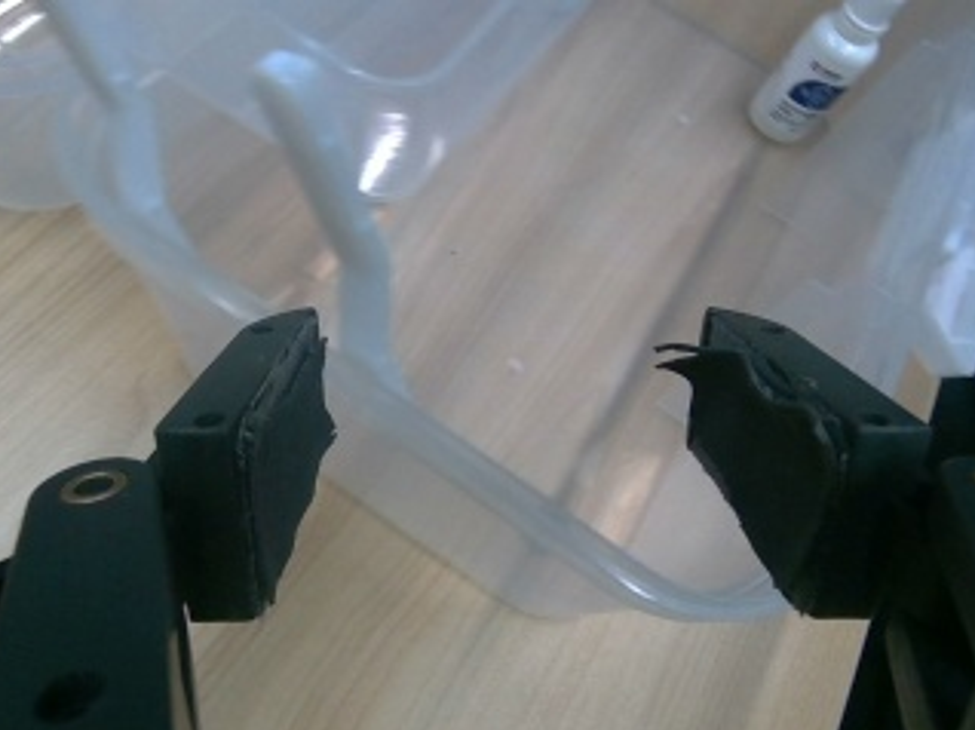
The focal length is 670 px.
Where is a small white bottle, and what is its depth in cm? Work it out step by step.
Position in the image: (817, 75)
Opposite edges: (798, 38), (852, 84)
Size in the image = sqrt((852 - 798)^2 + (84 - 38)^2) = 71 px
Actual size ≈ 3.1 cm
Depth = focal length * actual size / size in the image = 670 * 3.1 / 71 = 29.3 cm
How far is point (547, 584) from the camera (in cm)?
19.4
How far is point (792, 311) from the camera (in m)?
0.283
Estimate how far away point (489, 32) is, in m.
0.321
